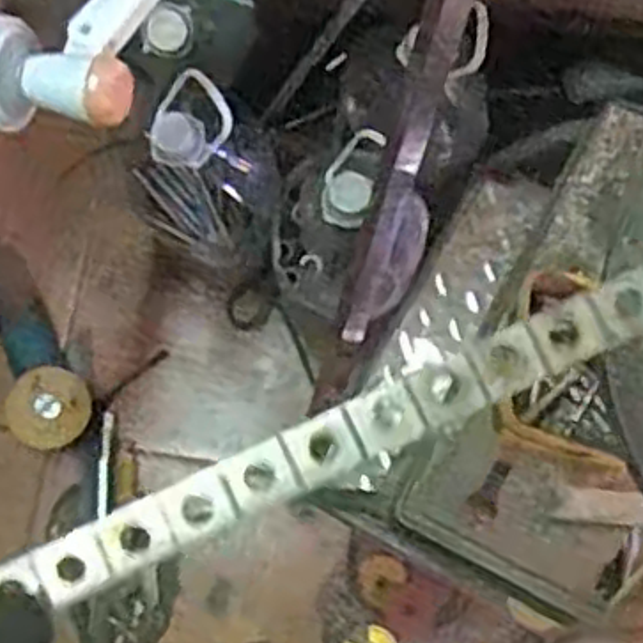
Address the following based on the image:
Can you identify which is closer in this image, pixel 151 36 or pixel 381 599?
pixel 151 36

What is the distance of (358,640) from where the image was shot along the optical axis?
1.239 meters

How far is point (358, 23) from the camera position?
985 mm

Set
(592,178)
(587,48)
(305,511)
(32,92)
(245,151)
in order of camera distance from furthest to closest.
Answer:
(305,511), (245,151), (587,48), (592,178), (32,92)

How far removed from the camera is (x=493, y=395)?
0.343 metres

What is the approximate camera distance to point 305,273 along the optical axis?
3.664ft

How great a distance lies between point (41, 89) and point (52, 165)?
0.500m

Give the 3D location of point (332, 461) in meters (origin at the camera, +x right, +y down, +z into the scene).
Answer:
(0.003, 0.045, 0.338)

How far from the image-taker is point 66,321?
4.403 ft

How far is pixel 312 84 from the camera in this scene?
1030mm

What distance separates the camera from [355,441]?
33.9 centimetres

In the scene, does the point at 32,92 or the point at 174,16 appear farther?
the point at 174,16

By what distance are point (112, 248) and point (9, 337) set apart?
170 mm

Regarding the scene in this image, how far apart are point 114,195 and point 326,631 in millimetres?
591

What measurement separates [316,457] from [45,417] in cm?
93.9

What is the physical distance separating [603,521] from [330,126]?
46.4 cm

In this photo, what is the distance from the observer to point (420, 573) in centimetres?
125.8

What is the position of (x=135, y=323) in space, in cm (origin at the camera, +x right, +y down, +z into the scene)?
(-23.5, 0.3, 133.3)

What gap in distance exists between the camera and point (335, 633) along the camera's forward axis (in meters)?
1.254

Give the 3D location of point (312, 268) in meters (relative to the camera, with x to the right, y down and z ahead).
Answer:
(-0.009, -0.055, 1.111)

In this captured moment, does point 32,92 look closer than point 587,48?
Yes

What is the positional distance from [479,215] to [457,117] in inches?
4.32

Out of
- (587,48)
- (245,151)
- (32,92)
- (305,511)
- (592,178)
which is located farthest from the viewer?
(305,511)
